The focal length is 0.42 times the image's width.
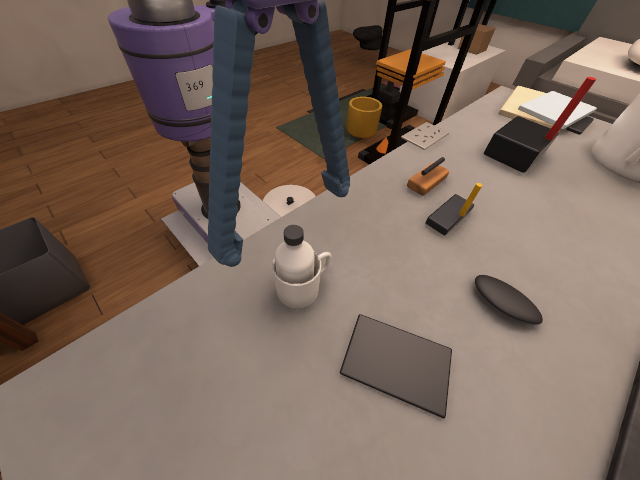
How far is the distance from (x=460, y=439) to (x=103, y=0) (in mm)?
3793

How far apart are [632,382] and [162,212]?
2.029 metres

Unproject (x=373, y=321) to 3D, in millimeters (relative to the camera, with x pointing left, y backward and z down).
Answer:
(-103, -550, 157)

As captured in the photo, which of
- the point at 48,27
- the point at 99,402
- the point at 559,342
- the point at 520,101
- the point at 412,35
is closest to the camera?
the point at 99,402

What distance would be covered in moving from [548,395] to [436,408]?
203 mm

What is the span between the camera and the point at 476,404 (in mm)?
472

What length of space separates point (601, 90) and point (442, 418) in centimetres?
238.4

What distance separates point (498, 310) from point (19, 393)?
2.833 feet

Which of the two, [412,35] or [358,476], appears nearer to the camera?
[358,476]

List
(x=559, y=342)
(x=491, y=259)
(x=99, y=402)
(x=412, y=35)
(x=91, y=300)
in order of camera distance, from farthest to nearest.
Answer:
(x=412, y=35)
(x=91, y=300)
(x=491, y=259)
(x=559, y=342)
(x=99, y=402)

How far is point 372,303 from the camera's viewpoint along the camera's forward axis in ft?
1.914

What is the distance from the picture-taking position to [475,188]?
65.1cm

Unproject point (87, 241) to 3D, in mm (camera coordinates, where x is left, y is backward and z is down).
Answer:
(1307, -1601, 8)

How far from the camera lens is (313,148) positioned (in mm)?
2261

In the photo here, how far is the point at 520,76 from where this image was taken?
198.9 centimetres

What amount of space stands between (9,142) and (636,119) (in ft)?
11.738

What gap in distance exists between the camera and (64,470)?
0.399m

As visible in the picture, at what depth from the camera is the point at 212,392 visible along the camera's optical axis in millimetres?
468

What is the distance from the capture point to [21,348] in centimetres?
120.5

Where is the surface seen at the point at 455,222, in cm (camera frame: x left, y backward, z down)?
(-33.7, -70.8, -4.4)

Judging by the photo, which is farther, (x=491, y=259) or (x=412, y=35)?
(x=412, y=35)

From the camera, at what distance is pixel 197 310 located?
55.9 cm

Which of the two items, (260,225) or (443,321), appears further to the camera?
(260,225)
